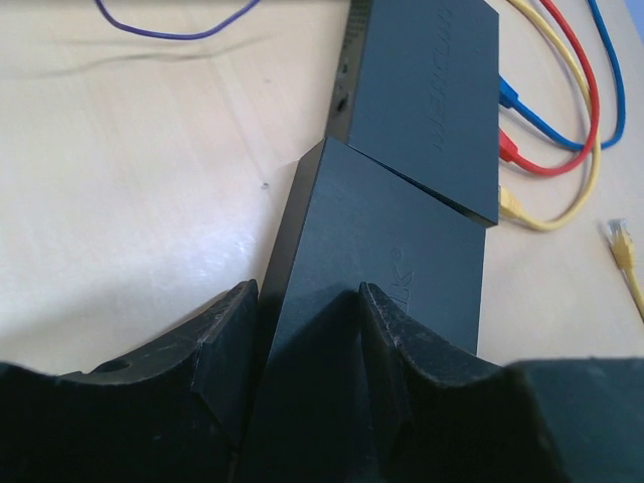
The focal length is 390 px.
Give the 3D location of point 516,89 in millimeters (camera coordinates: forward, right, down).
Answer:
(307, 151, -125)

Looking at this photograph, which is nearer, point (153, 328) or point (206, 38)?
point (153, 328)

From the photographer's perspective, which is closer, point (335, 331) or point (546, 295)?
point (335, 331)

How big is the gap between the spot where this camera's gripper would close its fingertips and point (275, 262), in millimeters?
18

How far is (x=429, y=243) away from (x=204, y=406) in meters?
0.122

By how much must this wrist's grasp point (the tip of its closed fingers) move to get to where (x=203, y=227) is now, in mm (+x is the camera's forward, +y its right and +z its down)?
(2, -41, -24)

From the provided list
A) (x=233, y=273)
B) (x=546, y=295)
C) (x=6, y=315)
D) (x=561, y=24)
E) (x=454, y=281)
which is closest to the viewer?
(x=6, y=315)

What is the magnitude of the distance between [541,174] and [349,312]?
221 mm

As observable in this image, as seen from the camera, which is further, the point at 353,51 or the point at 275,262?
the point at 353,51

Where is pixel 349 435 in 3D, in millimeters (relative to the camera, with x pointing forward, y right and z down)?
(136, 9, 65)

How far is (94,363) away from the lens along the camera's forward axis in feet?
0.403

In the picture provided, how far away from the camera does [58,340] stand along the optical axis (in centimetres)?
11.9

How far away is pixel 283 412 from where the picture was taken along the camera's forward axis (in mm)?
125

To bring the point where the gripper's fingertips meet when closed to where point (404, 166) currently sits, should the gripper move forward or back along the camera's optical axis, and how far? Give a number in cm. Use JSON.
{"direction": "forward", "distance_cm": 2.6}

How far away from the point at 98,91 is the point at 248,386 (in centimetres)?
11.8

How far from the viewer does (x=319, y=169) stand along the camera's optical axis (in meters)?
0.152

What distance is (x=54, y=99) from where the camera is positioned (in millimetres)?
133

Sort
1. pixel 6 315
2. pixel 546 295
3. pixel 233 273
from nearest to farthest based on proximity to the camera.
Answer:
pixel 6 315
pixel 233 273
pixel 546 295

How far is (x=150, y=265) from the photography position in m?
0.138

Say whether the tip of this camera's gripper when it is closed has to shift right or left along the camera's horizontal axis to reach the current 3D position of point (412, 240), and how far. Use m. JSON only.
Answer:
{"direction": "right", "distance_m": 0.043}

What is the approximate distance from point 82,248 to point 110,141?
0.040 meters

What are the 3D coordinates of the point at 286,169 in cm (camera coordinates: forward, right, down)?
(17.7, -1.7, -3.5)

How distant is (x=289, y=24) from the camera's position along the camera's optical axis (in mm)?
197

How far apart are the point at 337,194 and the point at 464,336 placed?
0.087m

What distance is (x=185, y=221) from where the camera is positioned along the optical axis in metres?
0.148

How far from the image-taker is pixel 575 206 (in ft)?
1.008

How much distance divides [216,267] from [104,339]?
4.5 centimetres
